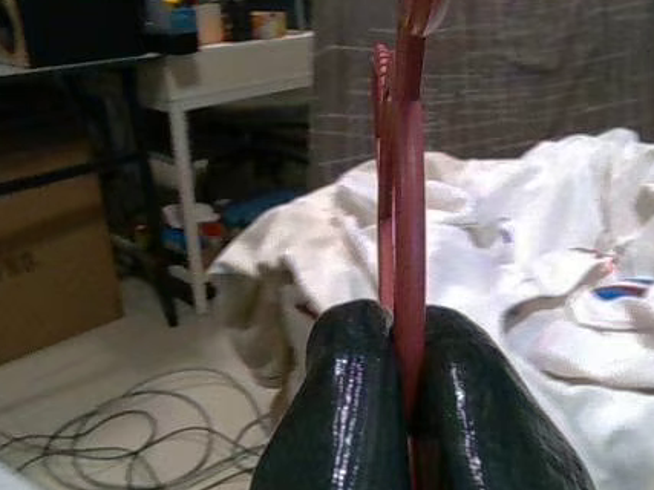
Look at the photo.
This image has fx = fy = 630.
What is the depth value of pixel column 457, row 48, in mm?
640 mm

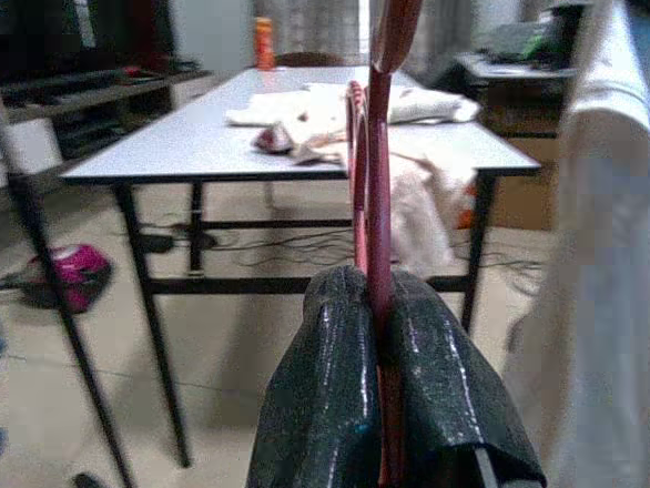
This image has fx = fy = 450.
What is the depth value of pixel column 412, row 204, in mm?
642 mm

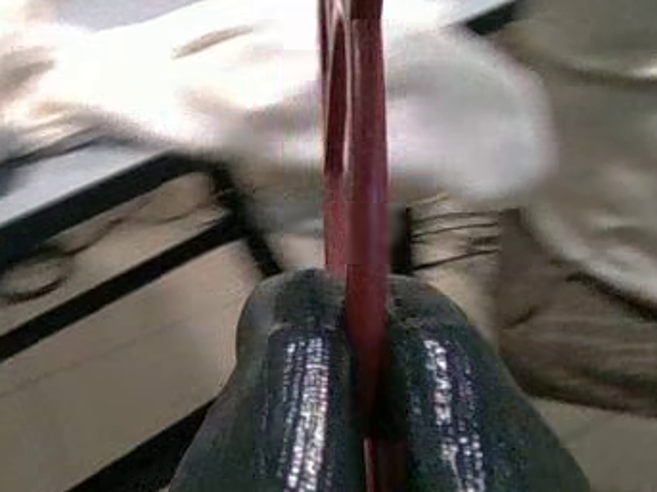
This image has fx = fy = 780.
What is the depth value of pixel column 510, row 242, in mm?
698 mm

